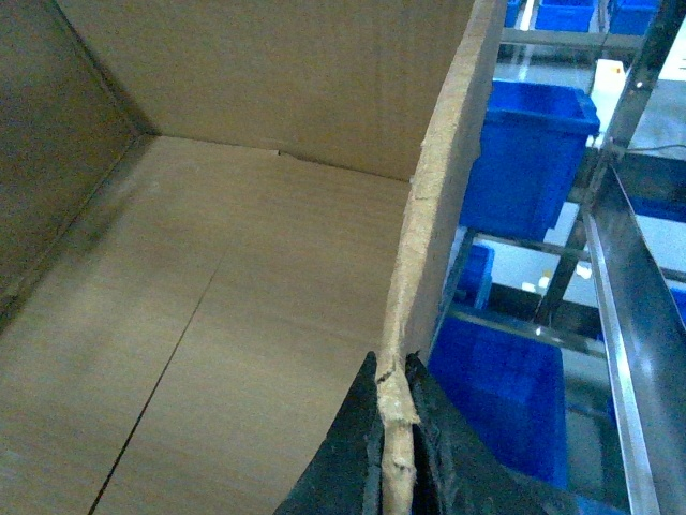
depth at pixel 298,489: 6 cm
closer to viewer pixel 120,498 vs pixel 337,262: pixel 120,498
line length pixel 419,52 to pixel 337,262: 14 cm
